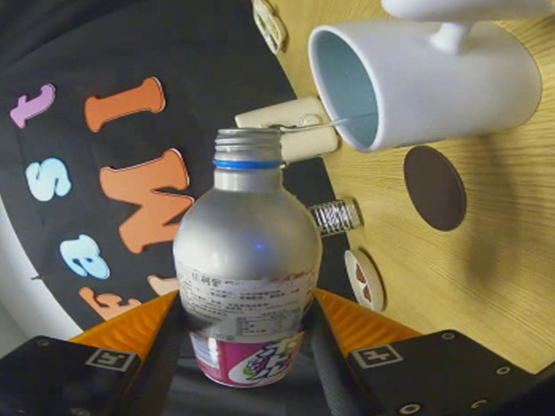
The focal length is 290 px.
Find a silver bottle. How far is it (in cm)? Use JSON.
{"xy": [246, 244], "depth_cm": 9.9}
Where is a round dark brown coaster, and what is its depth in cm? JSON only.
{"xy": [432, 179], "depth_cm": 21.8}
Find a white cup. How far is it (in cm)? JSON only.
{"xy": [445, 85], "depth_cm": 8.6}
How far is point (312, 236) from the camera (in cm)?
11.1
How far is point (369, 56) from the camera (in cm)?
8.9
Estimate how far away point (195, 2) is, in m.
0.778
